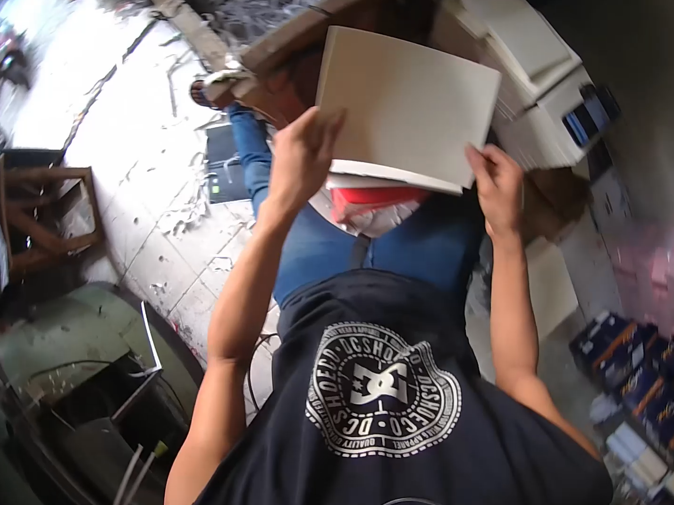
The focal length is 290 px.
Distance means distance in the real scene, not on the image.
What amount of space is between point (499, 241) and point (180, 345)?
1.32 m

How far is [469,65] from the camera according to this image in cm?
26.2

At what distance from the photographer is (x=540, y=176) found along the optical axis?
97.6cm

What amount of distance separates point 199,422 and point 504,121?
0.89 metres

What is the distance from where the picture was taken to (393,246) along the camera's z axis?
0.51 metres

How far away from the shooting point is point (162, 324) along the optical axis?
1208 millimetres

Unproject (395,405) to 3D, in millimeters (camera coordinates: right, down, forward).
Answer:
(58, 159, 266)

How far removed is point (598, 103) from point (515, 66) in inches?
8.83

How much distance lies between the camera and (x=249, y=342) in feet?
1.21

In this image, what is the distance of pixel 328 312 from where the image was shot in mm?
445

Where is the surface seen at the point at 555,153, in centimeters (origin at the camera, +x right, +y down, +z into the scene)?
(49.6, -23.3, 49.5)

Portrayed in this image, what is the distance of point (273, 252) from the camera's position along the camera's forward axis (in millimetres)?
331

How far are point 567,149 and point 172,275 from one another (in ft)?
4.99

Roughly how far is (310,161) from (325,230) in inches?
11.16

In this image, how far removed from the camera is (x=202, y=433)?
23.4cm

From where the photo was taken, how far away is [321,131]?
31.0cm

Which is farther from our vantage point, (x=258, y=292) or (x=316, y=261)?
(x=316, y=261)

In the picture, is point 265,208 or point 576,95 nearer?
point 265,208

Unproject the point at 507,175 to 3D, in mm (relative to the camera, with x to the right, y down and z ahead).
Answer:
(210, -98, 307)

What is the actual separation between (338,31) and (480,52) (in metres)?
0.45

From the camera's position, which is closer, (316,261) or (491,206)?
(491,206)
